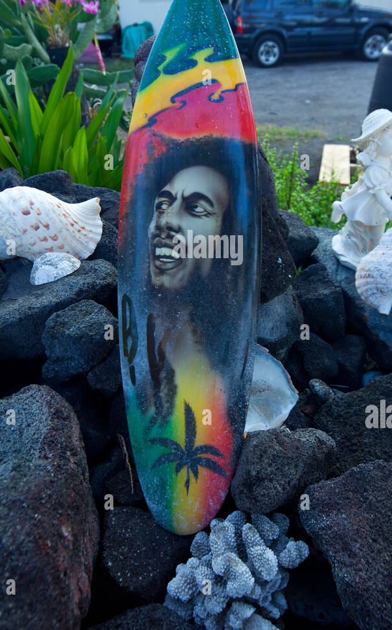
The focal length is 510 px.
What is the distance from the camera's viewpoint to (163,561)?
1.56 metres

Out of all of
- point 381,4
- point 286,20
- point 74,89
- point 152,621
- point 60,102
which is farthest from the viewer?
point 381,4

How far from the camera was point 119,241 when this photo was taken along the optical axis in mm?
1646

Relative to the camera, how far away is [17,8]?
4185 millimetres

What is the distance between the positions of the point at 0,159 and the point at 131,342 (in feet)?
6.42

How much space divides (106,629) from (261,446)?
641 millimetres

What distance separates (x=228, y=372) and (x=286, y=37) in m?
10.4

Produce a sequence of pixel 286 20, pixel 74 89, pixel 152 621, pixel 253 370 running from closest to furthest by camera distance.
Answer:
pixel 152 621 → pixel 253 370 → pixel 74 89 → pixel 286 20

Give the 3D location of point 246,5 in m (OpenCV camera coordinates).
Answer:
(1.01, -6.16, 9.72)

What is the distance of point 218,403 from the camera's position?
63.0 inches

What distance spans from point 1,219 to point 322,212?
7.81 ft

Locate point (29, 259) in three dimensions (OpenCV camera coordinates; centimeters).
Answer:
(-72, -25, 221)

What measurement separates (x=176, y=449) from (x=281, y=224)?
108 cm

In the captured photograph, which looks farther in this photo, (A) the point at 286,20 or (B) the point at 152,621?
(A) the point at 286,20

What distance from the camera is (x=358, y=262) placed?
2.58m

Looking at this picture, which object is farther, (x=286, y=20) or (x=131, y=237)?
(x=286, y=20)

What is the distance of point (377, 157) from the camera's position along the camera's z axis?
92.1 inches

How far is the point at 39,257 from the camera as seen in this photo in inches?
84.9

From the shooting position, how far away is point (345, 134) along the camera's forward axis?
647cm

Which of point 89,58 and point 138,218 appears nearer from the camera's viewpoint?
point 138,218

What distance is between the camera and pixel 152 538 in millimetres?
1608

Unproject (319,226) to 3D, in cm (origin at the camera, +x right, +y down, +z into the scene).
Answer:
(87, -63, 355)

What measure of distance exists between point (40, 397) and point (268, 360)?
0.84 m
